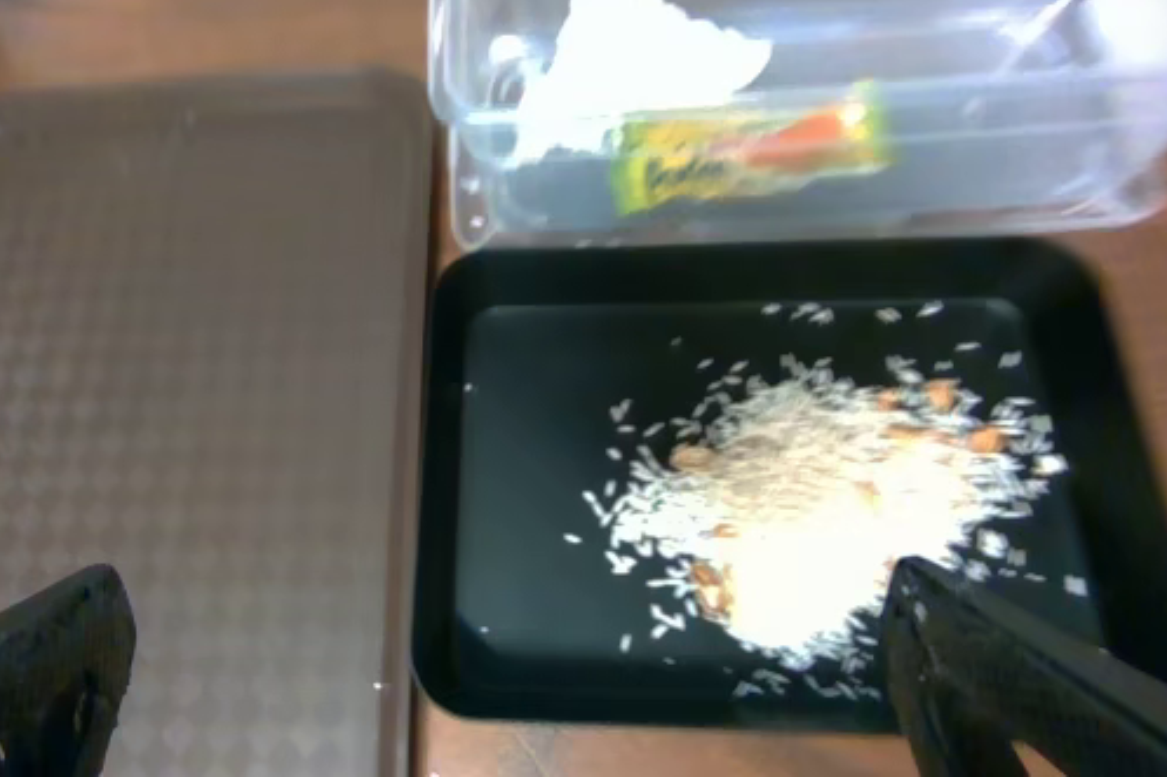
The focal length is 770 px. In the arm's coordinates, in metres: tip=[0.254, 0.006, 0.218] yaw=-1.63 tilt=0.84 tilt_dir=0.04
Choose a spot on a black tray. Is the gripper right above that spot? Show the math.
Black tray: at (574, 329)
Where the gripper would land: (557, 665)
Error right in the picture ≈ 0.012 m
Error up in the picture ≈ 0.145 m
Picture right, in the arm's axes = (cos(yaw), sin(yaw)) = (cos(-1.63), sin(-1.63)) = (-0.059, -0.998)
Picture up, in the arm's axes = (-sin(yaw), cos(yaw)) = (0.998, -0.059)
Move = error right · picture right + error up · picture up = 0.012 · (-0.059, -0.998) + 0.145 · (0.998, -0.059) = (0.144, -0.021) m
Goal = tip + move = (0.254, 0.006) + (0.144, -0.021) = (0.398, -0.015) m
Length of the move = √(0.144² + (-0.021)²) = 0.146 m
Lined up (within 0.02 m)? 0.146 ≥ 0.02, so no
